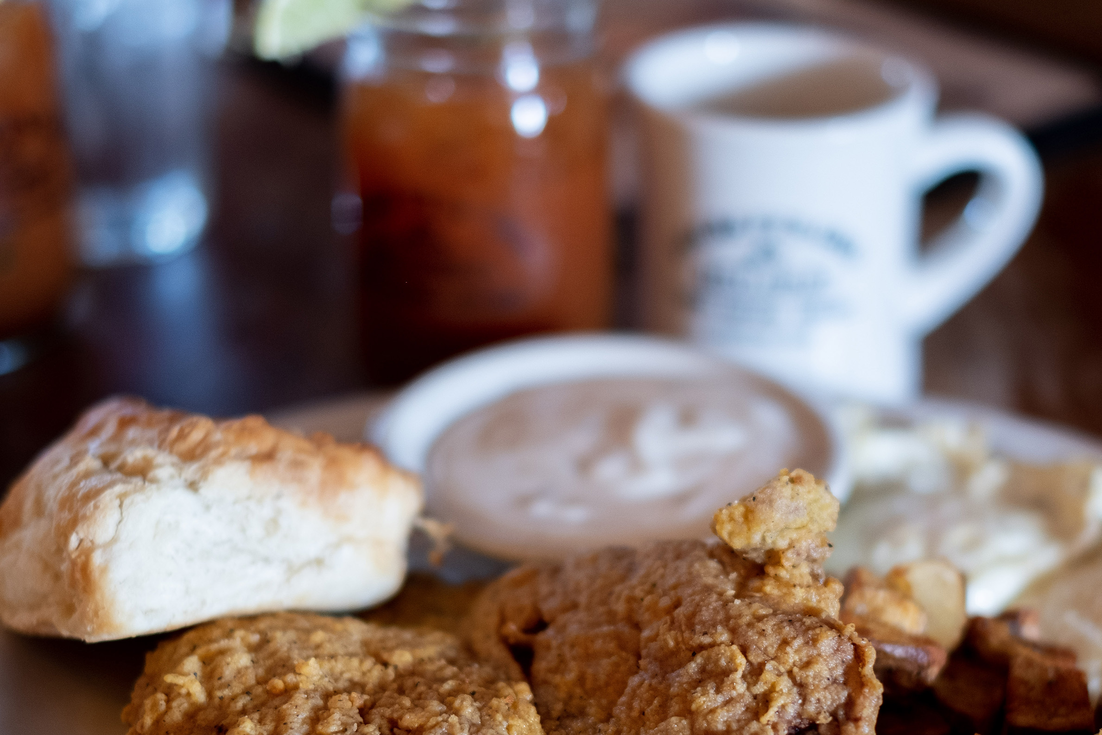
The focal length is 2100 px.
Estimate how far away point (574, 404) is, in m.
0.572
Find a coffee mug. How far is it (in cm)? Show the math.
Pixel: (812, 202)
Endpoints: (624, 81), (971, 294)
Apparent size = sqrt((971 - 624)**2 + (294 - 81)**2) = 407 px
Real size ~ 12.1 cm
Distance from the camera = focal length * real size / apparent size = 2100 * 12.1 / 407 = 62.4 cm
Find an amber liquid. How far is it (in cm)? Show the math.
Pixel: (478, 213)
Endpoints: (426, 366), (542, 68)
Apparent size = sqrt((542 - 426)**2 + (366 - 68)**2) = 320 px
Real size ~ 9.3 cm
Distance from the camera = focal length * real size / apparent size = 2100 * 9.3 / 320 = 61.0 cm
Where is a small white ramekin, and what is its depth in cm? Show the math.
Pixel: (563, 366)
Endpoints: (376, 416), (818, 404)
Apparent size = sqrt((818 - 376)**2 + (416 - 404)**2) = 442 px
Real size ~ 12.3 cm
Distance from the camera = focal length * real size / apparent size = 2100 * 12.3 / 442 = 58.4 cm
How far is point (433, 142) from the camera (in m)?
0.601
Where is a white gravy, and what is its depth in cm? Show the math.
Pixel: (612, 461)
Endpoints: (428, 488), (820, 430)
Apparent size = sqrt((820 - 428)**2 + (488 - 430)**2) = 396 px
Real size ~ 10.4 cm
Distance from the camera = focal length * real size / apparent size = 2100 * 10.4 / 396 = 55.2 cm
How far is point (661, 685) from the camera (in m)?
0.428
